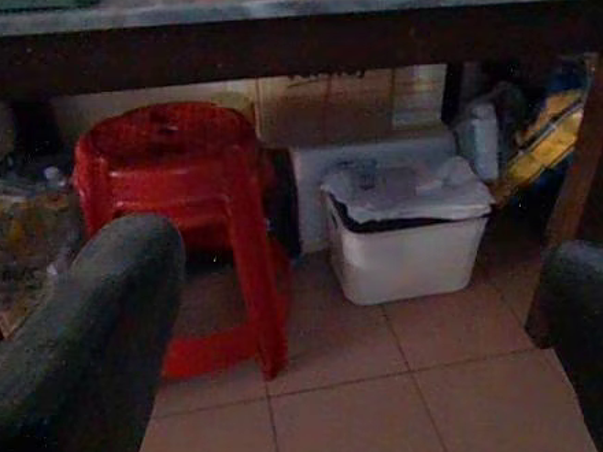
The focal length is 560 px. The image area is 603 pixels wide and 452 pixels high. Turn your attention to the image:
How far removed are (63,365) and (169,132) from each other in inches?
35.26

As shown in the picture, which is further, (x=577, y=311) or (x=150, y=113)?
(x=150, y=113)

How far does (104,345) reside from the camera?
6.8 cm

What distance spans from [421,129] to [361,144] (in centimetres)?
16.2

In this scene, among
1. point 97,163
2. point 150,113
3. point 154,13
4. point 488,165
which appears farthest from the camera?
point 488,165

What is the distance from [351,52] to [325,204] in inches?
22.78

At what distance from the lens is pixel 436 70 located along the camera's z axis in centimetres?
121.3

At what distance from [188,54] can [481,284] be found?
88.8 cm

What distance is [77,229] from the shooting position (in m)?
1.056

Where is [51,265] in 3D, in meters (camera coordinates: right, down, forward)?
(-0.488, 0.076, 1.103)

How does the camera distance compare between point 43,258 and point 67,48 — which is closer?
point 67,48

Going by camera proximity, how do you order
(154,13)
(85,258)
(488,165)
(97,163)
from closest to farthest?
(85,258) → (154,13) → (97,163) → (488,165)

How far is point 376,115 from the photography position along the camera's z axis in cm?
122.9

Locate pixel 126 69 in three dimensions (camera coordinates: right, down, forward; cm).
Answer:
(-19.6, -17.7, 62.8)

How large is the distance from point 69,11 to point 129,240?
589 mm

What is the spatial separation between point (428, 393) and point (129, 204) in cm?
62.3

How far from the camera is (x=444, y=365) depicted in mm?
1064

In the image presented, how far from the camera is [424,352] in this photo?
109.2cm

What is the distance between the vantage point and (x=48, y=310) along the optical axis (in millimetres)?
71

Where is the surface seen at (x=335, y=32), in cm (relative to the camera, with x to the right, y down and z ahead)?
(4.0, -22.7, 63.9)

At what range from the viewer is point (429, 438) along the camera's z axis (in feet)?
3.083

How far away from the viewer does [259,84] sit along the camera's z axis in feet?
3.744

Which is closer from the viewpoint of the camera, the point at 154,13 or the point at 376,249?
the point at 154,13
